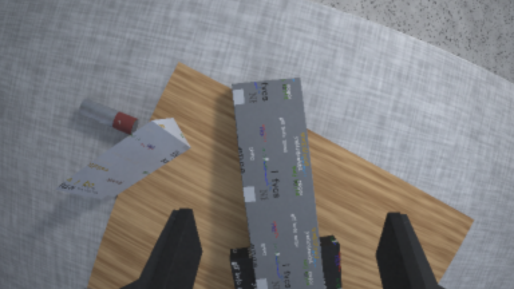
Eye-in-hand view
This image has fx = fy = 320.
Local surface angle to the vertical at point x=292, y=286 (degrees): 81
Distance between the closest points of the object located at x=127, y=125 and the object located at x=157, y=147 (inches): 0.2
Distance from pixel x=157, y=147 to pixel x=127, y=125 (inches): 1.4
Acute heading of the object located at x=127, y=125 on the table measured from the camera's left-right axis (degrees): 20
